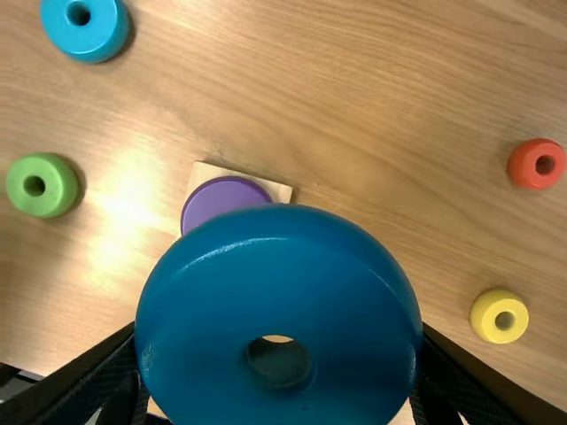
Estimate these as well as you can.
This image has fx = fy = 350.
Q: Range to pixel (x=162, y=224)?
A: I'd say 304 millimeters.
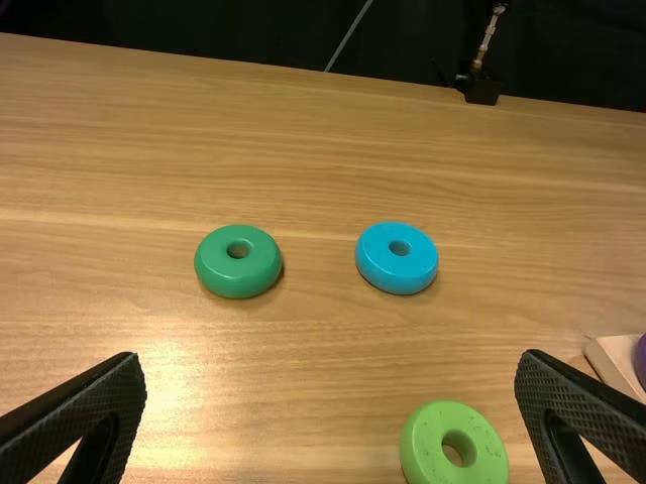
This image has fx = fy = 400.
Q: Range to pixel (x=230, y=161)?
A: I'd say 372 millimeters.
